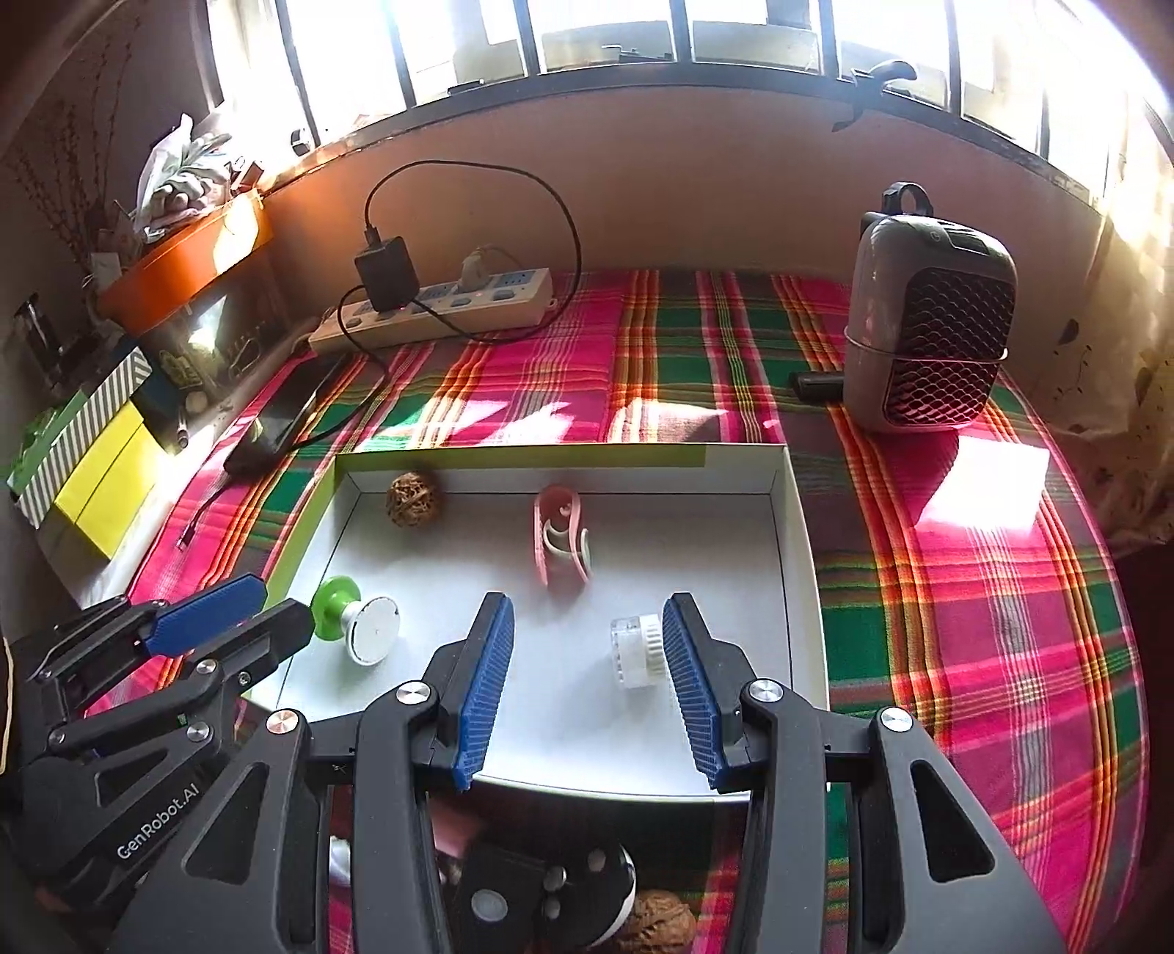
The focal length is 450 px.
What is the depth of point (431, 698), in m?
0.08
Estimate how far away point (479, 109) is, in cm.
31.4
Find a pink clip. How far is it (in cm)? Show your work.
Pixel: (560, 534)
Endpoints: (534, 535), (587, 533)
Size in pixels = √((587 − 534)² + (535 − 533)²) = 53 px
Physical size ≈ 2.4 cm
Distance = focal length × physical size / size in pixels = 450 × 2.4 / 53 = 20.4 cm
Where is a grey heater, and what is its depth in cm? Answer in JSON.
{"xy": [931, 310], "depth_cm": 16.4}
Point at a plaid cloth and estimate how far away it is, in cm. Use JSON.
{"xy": [907, 634], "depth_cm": 15.7}
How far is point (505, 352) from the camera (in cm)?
34.2
